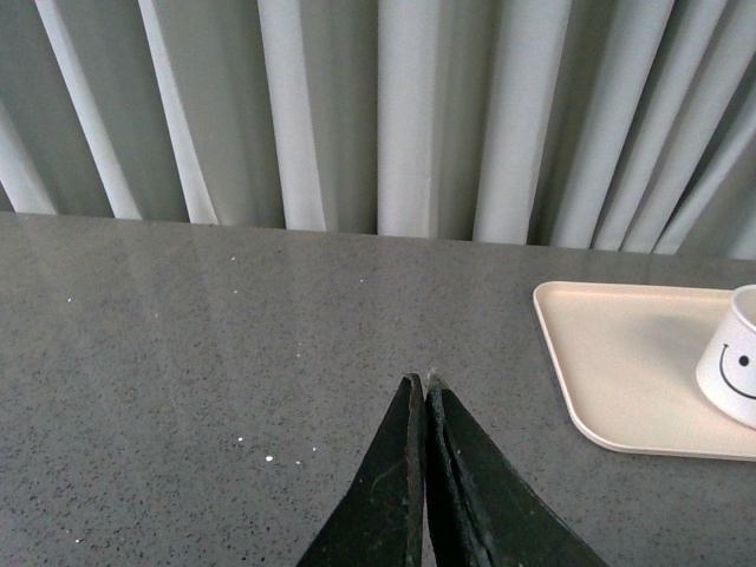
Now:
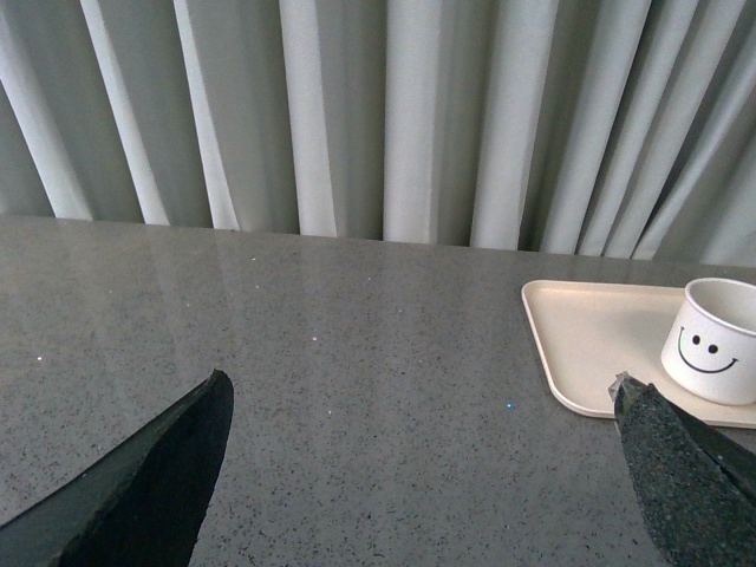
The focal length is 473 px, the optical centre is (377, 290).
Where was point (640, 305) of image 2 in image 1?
[666, 309]
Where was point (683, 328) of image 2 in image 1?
[726, 346]
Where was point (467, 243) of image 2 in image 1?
[470, 237]
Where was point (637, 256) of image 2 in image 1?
[659, 250]
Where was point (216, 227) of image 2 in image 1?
[193, 221]
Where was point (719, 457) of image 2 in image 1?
on the gripper
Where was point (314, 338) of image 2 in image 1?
[298, 354]
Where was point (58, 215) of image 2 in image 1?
[18, 209]
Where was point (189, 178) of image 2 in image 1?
[161, 168]
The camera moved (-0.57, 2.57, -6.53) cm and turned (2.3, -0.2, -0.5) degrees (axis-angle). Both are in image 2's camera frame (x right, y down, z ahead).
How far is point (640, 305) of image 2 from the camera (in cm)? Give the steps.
Same point in image 1: (666, 309)
Lens distortion: small
Without the rotation = (666, 309) rotated by (-2.3, 0.2, 0.5) degrees = (669, 331)
Parallax in x = 669 - 640 = 29 px
Pixels from centre = 669 - 377 = 292 px
Depth = (focal length * move right - pixels from centre * move ahead) / parallax = (473 * (-0.57) - 292 * (-6.53)) / 29 = (-269.61 - (-1906.76)) / 29 = 1637.15 / 29 = 56.5 cm
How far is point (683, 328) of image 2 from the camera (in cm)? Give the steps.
Same point in image 1: (726, 346)
Lens distortion: small
Without the rotation = (726, 346) rotated by (-2.3, 0.2, 0.5) degrees = (730, 369)
Parallax in x = 730 - 683 = 47 px
Pixels from centre = 730 - 377 = 353 px
Depth = (focal length * move right - pixels from centre * move ahead) / parallax = (473 * (-0.57) - 353 * (-6.53)) / 47 = (-269.61 - (-2305.09)) / 47 = 2035.48 / 47 = 43.3 cm
